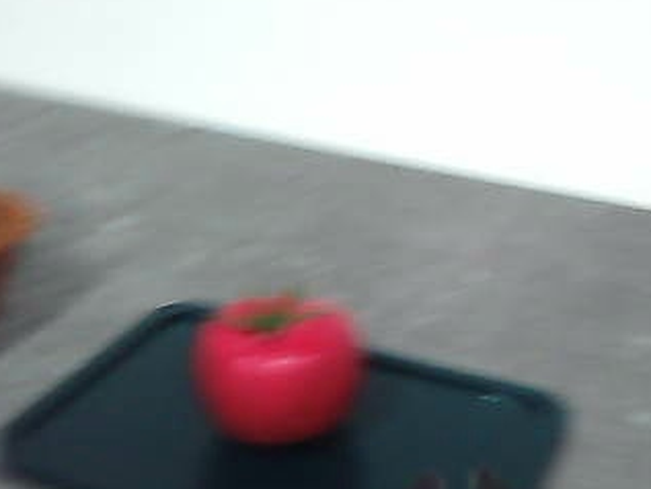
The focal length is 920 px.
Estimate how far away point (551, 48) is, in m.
0.725
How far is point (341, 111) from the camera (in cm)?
81.5
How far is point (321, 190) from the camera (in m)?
0.760
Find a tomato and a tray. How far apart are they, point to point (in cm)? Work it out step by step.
Tomato: at (276, 368), depth ≈ 44.3 cm
Tray: at (436, 446), depth ≈ 48.2 cm
Offset in the image plane ≈ 8.8 cm
Depth offset = 48.2 − 44.3 = 3.9 cm
Straight-line distance = √(offset in the image plane² + depth offset²) = √(8.8² + 3.9²) = 9.6 cm
